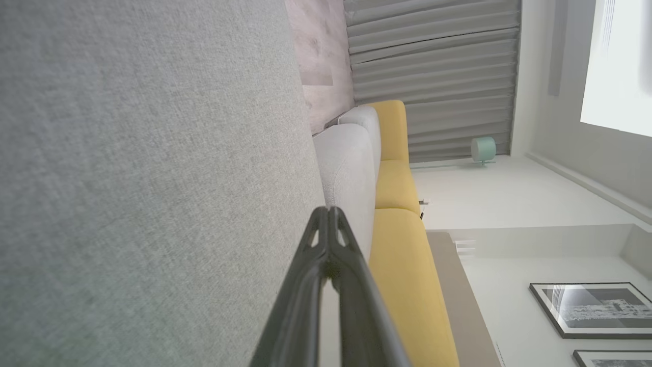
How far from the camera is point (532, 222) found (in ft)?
6.048

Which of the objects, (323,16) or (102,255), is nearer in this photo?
(102,255)

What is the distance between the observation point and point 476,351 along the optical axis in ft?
3.454

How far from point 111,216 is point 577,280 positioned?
2439mm

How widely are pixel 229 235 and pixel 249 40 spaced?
17.6 centimetres

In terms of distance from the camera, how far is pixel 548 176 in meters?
2.573

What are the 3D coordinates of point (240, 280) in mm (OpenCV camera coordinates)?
(-62, 63, 180)

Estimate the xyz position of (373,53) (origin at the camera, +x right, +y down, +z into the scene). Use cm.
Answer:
(63.0, -185.1, 324.5)

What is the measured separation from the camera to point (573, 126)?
8.282ft

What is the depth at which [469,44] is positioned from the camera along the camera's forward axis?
2.978 m

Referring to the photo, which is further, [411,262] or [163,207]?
[411,262]

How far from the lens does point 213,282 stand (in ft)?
0.512

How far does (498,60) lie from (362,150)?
119.55 inches

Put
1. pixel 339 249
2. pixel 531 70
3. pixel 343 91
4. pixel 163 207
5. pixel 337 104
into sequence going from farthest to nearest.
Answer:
pixel 531 70 > pixel 343 91 > pixel 337 104 > pixel 163 207 > pixel 339 249

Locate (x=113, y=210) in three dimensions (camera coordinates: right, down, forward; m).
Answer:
(-0.092, 0.007, 0.105)

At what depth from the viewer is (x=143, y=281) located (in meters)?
0.115

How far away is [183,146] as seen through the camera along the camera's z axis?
0.462ft

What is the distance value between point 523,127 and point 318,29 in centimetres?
301.6

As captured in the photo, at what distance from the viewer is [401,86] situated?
3329mm

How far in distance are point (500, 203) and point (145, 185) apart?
8.655 feet

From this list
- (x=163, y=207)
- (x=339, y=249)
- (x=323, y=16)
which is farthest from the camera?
(x=323, y=16)

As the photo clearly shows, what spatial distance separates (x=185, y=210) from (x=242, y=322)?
95 millimetres

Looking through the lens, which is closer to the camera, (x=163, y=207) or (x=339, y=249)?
(x=339, y=249)
